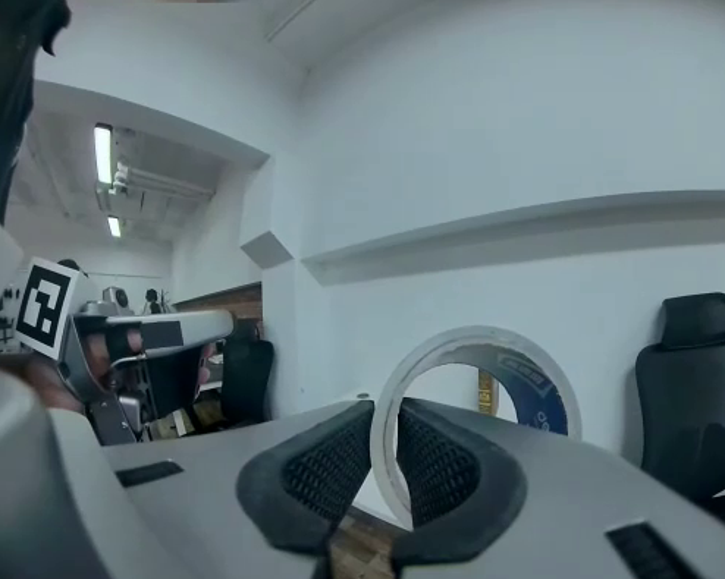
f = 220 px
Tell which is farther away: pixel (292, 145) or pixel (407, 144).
Pixel (292, 145)
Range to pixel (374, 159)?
933 mm
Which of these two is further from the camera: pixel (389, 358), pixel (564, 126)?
Pixel (389, 358)
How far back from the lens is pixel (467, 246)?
817 mm
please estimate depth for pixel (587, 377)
522 mm
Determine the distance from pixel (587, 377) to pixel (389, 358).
839 mm
